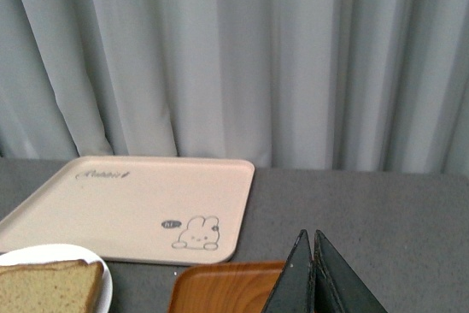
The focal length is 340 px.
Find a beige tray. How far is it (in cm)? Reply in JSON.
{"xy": [167, 210], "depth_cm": 56.3}
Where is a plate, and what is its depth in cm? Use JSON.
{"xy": [44, 253], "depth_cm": 44.0}
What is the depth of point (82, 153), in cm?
67.5
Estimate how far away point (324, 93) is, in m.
0.587
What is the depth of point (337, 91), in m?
0.601
